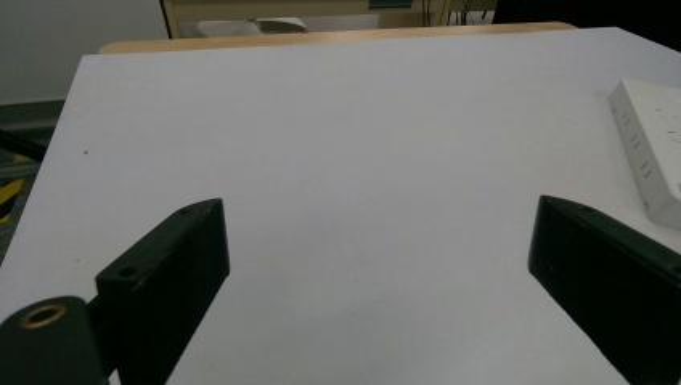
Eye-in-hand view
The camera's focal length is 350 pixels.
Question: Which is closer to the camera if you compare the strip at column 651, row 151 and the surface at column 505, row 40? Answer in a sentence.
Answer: Of the two, the strip at column 651, row 151 and the surface at column 505, row 40, the one nearest the camera is the strip at column 651, row 151.

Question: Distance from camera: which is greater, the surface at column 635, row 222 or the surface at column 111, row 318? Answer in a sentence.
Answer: Seen from the camera, of the surface at column 635, row 222 and the surface at column 111, row 318 the further one is the surface at column 635, row 222.

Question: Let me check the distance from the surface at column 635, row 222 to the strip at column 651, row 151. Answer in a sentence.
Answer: A straight line from the surface at column 635, row 222 to the strip at column 651, row 151 would be 3 inches long.

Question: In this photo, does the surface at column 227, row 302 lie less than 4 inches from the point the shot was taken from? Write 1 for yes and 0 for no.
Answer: 0

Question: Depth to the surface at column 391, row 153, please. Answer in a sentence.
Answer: The surface at column 391, row 153 sits 11 inches from the camera.

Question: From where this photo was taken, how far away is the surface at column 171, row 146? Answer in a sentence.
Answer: In this image, the depth of the surface at column 171, row 146 is roughly 10 inches.

